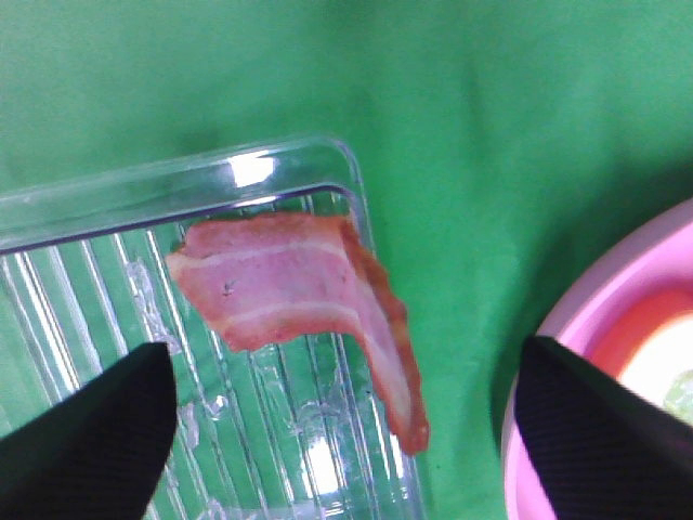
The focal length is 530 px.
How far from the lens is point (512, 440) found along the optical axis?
0.181 meters

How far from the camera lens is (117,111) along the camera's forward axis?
0.175 meters

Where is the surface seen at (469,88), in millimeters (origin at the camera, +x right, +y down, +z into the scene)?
(42, -49, 179)

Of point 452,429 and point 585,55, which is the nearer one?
point 585,55

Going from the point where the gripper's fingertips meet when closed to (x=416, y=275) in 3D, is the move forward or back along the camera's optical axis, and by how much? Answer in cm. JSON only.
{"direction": "forward", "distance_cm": 7.5}

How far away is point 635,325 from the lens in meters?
0.186

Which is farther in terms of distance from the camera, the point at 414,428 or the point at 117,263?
the point at 117,263

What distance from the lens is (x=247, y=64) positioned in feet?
0.568

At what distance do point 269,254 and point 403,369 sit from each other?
8.8 centimetres

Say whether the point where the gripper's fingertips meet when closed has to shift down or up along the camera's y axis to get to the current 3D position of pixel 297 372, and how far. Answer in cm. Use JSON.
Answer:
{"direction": "down", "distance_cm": 2.0}

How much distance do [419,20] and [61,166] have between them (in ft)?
0.416

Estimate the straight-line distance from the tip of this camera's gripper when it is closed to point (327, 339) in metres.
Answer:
0.081

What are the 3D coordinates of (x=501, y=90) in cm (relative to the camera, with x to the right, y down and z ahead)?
(5.3, -4.9, 18.0)

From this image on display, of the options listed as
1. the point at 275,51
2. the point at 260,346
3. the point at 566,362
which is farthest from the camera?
the point at 260,346

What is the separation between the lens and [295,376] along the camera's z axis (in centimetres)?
20.5

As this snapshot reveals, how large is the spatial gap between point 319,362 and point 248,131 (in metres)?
0.090

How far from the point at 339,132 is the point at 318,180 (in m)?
0.018

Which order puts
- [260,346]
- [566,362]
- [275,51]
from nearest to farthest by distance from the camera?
[566,362], [275,51], [260,346]

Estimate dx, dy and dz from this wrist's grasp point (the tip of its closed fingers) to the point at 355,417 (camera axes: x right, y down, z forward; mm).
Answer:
(5, 39, 90)

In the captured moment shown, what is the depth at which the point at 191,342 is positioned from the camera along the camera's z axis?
19.9cm

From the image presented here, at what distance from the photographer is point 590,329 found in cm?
19.4

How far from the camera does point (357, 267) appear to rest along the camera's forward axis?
133 mm

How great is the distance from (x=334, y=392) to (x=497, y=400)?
0.065 m

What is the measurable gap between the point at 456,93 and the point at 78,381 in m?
0.172

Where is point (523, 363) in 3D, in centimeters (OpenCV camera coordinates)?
(3.9, 2.8, 11.8)

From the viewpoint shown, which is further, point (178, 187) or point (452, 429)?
point (452, 429)

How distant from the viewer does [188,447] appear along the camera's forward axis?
0.211 meters
